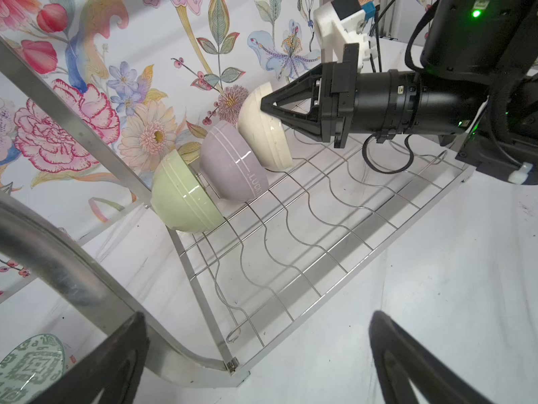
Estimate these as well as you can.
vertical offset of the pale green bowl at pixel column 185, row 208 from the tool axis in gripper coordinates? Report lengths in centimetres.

down by 4.6 cm

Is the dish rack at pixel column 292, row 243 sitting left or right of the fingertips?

right

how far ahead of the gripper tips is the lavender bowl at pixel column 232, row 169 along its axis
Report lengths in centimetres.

approximately 20.4 cm

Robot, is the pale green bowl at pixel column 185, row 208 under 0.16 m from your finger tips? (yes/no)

no

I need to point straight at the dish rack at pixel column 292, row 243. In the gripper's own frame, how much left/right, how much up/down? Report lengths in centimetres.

right by 5.2 cm and down by 11.6 cm

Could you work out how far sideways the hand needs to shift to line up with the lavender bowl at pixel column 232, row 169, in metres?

left by 0.030 m

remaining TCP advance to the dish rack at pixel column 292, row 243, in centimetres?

approximately 20.4 cm

